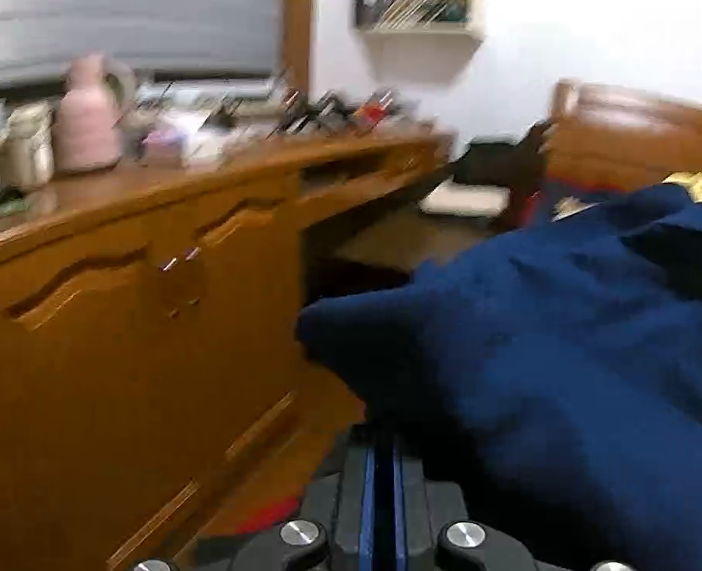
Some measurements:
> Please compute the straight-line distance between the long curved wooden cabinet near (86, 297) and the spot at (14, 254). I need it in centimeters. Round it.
about 14 centimeters
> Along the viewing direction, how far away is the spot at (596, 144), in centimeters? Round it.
about 166 centimeters
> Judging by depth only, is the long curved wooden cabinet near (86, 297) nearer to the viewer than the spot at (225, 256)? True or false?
true
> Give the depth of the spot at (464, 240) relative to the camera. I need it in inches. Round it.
about 53 inches
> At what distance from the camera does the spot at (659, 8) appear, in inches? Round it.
about 56 inches
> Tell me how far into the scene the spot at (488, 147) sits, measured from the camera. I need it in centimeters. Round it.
about 182 centimeters
